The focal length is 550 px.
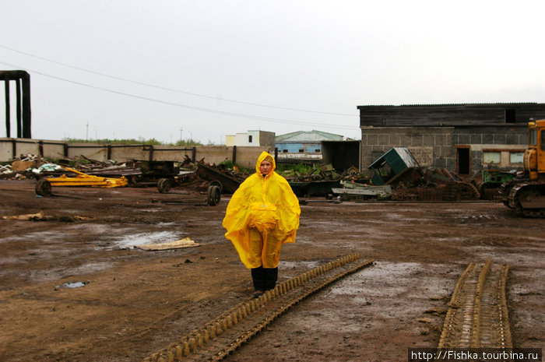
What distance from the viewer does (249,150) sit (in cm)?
3925

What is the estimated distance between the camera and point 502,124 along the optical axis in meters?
35.8

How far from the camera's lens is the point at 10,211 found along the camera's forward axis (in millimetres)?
15000

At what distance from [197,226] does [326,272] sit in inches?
258

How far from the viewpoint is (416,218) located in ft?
57.0

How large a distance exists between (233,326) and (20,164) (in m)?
34.2

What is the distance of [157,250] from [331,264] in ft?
12.0

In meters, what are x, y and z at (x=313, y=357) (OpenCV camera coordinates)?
(0.34, 1.45, 4.48)

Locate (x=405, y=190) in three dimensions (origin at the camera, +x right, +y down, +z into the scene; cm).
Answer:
(624, 44, 2564)

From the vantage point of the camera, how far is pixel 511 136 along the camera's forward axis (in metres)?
35.6

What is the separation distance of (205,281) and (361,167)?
31.3 m

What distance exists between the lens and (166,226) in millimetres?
14031

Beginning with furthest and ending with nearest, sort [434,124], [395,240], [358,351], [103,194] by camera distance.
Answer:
[434,124] → [103,194] → [395,240] → [358,351]

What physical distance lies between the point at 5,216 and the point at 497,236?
1222 cm

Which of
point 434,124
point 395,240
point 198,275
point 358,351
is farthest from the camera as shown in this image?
point 434,124

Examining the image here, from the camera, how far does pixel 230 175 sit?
27047mm

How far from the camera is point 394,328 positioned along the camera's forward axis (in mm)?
5254

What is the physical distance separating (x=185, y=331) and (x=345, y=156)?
4347cm

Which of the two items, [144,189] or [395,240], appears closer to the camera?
[395,240]

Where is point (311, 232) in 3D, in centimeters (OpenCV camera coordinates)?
(95, 127, 1347)

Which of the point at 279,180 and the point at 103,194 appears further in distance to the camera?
the point at 103,194

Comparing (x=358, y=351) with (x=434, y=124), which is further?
(x=434, y=124)

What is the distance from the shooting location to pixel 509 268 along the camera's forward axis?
8.66 metres
